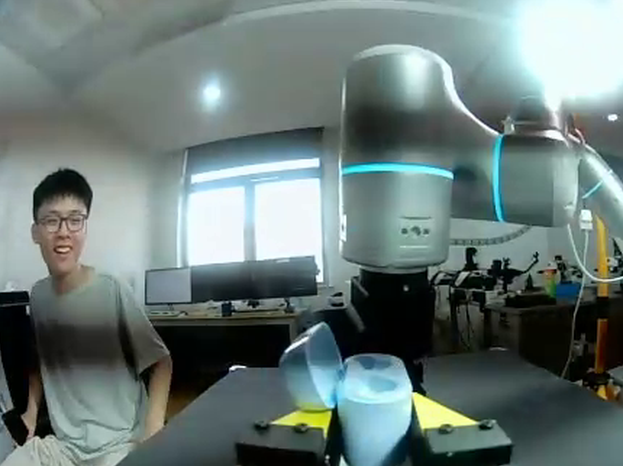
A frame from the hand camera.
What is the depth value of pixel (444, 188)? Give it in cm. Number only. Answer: 21.7
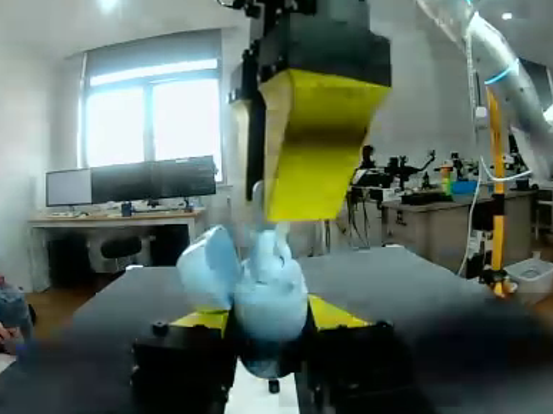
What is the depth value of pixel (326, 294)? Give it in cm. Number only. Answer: 48.0
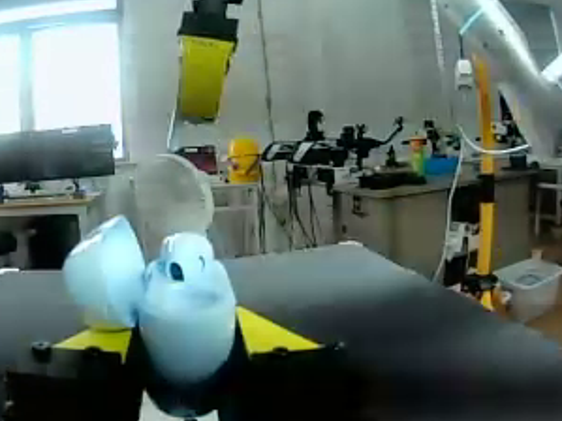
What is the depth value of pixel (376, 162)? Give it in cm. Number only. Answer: 270.6
